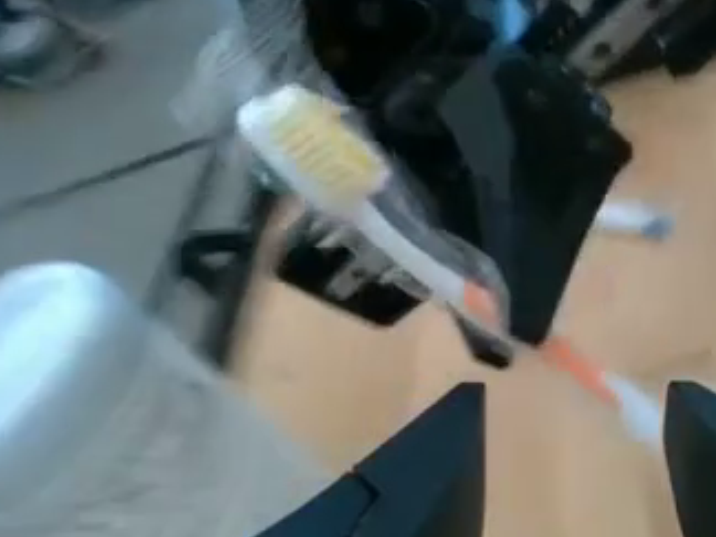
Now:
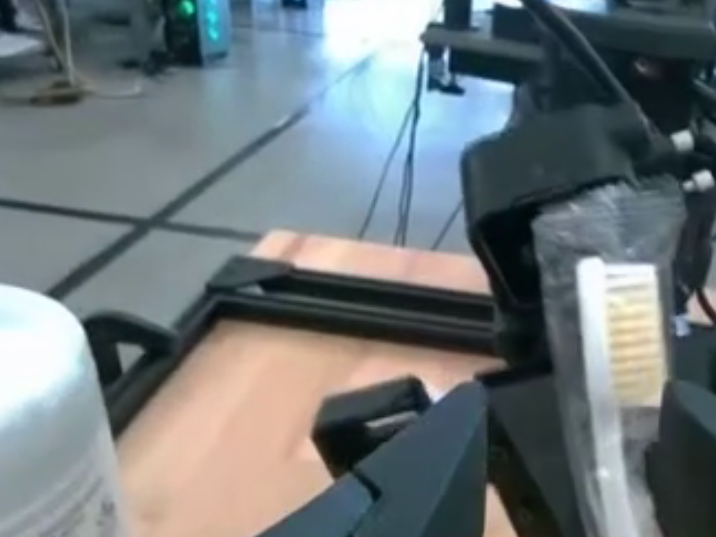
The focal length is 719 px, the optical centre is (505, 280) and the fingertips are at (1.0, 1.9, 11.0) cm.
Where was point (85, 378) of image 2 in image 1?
[110, 311]
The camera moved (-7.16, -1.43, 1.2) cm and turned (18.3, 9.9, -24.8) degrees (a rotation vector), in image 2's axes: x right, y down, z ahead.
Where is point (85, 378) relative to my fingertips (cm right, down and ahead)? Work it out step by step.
Same point in image 1: (110, 311)
Lens distortion: small
With the camera's turn undone = (110, 311) rotated by (-18.3, -9.9, 24.8) degrees = (-107, 332)
Parallax in x = -107 − 85 = -192 px
Pixels from centre = -107 − 505 = -612 px
Depth = (focal length × move right − pixels from centre × move ahead) ÷ parallax = (719 × (-7.16) − (-612) × 1.2) ÷ (-192) = (-5148.04 − (-734.4)) ÷ (-192) = -4413.64 ÷ (-192) = 23.0 cm
Right of the camera ≈ -13.6 cm
Down from the camera ≈ 3.2 cm
Offset = (right, down, depth) − fingertips = (-13.6, 3.2, 23.0) − (1.0, 1.9, 11.0) = (-14.6, 1.3, 12.0) cm
Between the fingers? no
